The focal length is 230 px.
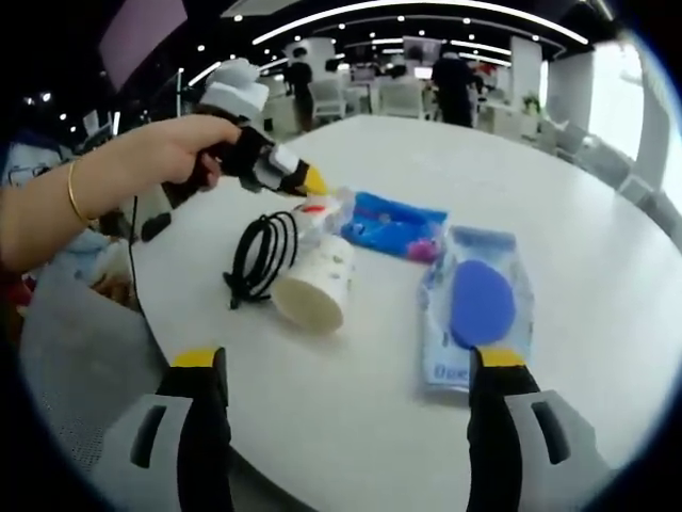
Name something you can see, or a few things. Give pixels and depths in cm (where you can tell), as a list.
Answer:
- blue packet (394, 226): 29.0 cm
- paper cup (318, 283): 17.4 cm
- coiled black cable (261, 256)
- round white table (554, 213)
- wipes pack (474, 304): 19.9 cm

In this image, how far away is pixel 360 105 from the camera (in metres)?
3.028

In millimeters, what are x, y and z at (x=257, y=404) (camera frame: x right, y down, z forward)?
(-79, 138, 158)

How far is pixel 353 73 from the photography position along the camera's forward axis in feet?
8.751

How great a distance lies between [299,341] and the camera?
0.677 ft

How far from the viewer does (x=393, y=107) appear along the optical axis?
219.8cm

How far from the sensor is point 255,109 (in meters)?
0.171

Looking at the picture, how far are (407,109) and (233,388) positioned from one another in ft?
8.945

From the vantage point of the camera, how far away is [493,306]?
0.191 m

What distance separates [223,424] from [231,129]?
0.687 ft

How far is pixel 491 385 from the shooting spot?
63mm

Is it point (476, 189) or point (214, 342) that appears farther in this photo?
point (476, 189)

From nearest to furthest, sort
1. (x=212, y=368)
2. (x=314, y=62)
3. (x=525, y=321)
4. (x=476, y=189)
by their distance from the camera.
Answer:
1. (x=212, y=368)
2. (x=525, y=321)
3. (x=476, y=189)
4. (x=314, y=62)

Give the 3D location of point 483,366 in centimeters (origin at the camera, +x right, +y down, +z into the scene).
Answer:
(5.9, 4.9, 7.5)

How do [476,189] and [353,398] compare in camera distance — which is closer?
[353,398]

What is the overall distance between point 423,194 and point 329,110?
109.93 inches

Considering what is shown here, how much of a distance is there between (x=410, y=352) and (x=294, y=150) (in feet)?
2.145

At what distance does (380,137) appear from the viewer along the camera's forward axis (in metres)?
0.674
